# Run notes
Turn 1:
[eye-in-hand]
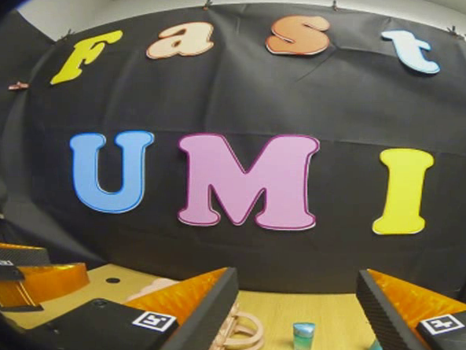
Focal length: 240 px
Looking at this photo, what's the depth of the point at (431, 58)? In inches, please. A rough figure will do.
18 inches
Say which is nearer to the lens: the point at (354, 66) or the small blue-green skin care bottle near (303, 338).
the small blue-green skin care bottle near (303, 338)
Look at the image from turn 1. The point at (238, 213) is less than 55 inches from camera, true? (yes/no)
yes
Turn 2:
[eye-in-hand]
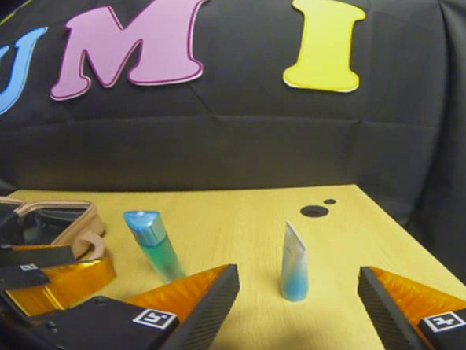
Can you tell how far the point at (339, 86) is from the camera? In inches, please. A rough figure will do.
17 inches
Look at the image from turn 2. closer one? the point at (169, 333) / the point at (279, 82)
the point at (169, 333)
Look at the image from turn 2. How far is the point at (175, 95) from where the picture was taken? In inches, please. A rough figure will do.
18 inches
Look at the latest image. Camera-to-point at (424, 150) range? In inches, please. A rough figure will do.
19 inches
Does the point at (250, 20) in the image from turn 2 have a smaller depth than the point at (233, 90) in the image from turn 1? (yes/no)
yes
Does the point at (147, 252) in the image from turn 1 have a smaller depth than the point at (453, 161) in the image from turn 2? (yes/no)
no
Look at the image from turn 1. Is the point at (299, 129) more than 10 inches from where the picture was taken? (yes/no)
yes
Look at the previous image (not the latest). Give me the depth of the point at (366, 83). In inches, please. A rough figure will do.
20 inches
